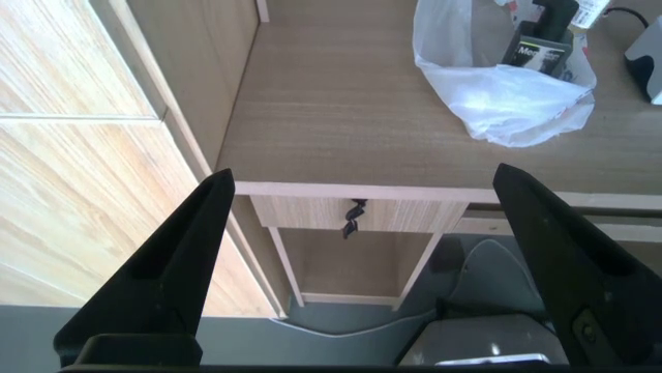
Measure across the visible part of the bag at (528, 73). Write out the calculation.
Physical size ≈ 19.8 cm
Edge pixels: (423, 73), (593, 73)
Apparent size = 593 − 423 = 170 px
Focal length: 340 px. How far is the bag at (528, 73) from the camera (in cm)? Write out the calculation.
Distance from the camera = focal length × physical size ÷ apparent size = 340 × 19.8 ÷ 170 = 39.6 cm
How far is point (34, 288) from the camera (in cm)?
79.4
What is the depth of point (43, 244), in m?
0.539
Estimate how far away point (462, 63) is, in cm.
46.5
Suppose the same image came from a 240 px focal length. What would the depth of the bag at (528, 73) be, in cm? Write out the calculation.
Distance from the camera = focal length × physical size ÷ apparent size = 240 × 19.8 ÷ 170 = 28.0 cm
